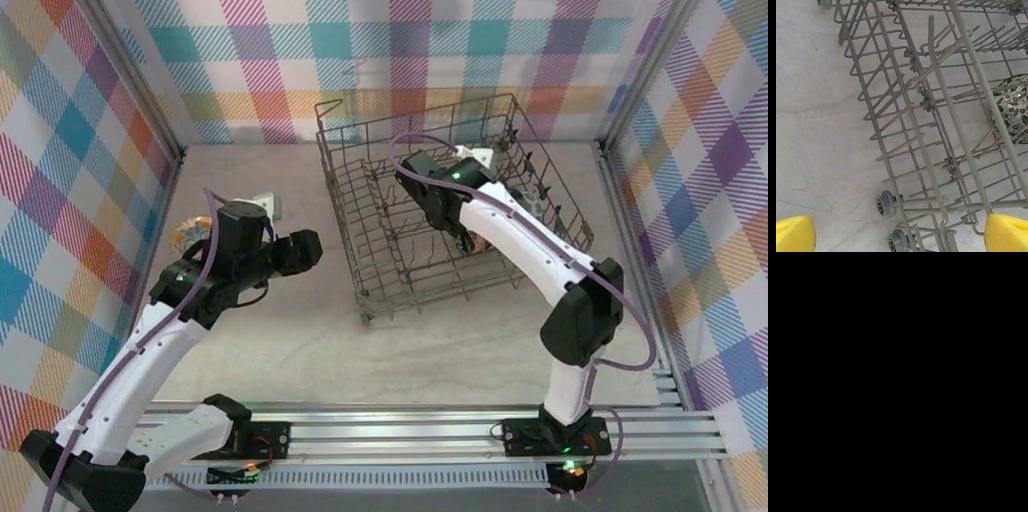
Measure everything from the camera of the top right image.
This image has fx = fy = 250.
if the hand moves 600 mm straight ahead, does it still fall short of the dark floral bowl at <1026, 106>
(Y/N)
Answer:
N
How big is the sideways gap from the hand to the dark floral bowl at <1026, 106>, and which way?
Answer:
210 mm to the right
